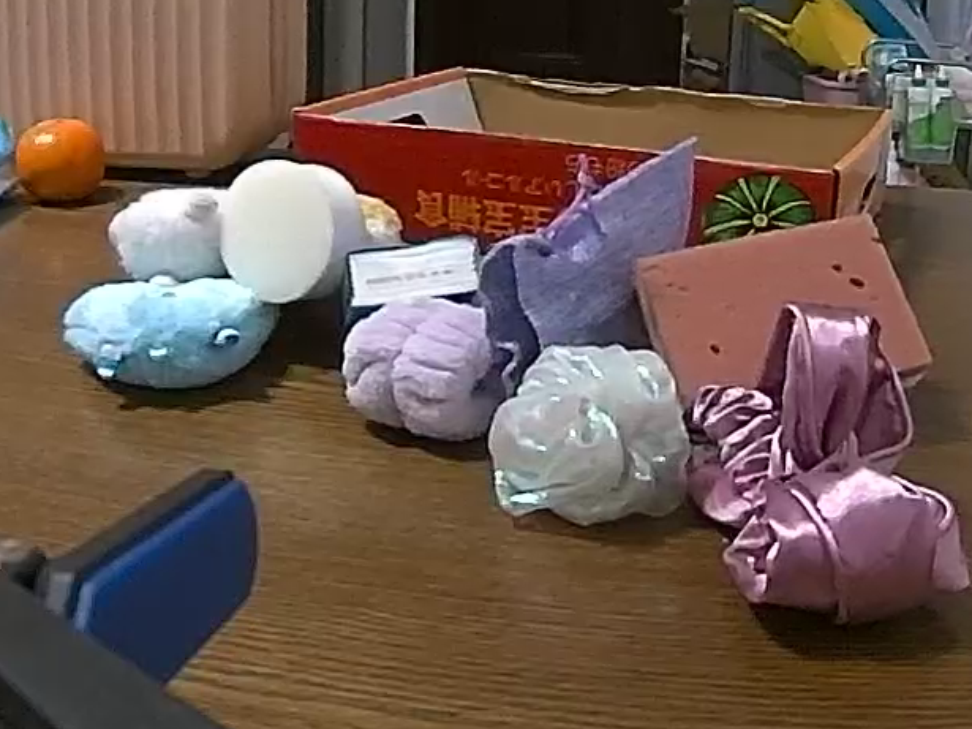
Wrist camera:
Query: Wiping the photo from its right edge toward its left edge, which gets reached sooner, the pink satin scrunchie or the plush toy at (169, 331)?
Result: The pink satin scrunchie
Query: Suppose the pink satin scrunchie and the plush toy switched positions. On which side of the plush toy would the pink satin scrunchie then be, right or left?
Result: Left
